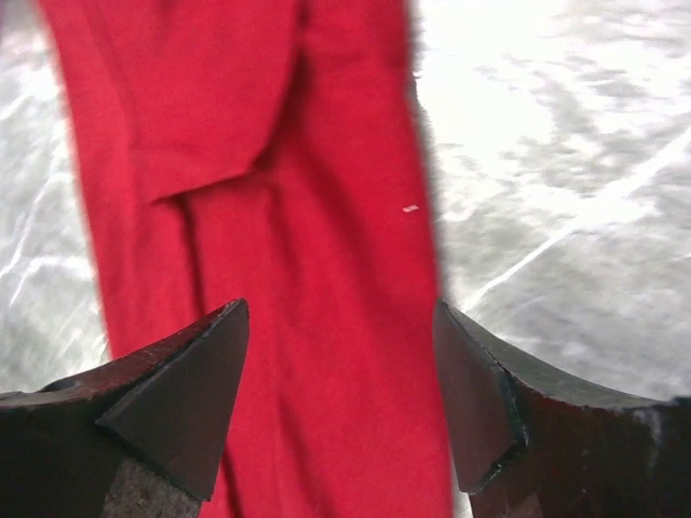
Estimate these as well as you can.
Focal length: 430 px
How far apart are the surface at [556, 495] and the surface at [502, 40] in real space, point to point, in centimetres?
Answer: 16.6 centimetres.
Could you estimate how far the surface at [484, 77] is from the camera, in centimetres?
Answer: 17.5 centimetres.
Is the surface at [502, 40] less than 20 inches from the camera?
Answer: Yep.
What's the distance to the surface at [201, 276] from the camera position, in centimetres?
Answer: 27.1 centimetres.
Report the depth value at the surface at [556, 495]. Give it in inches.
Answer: 2.4 inches.
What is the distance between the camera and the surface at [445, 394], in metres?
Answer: 0.126 metres.
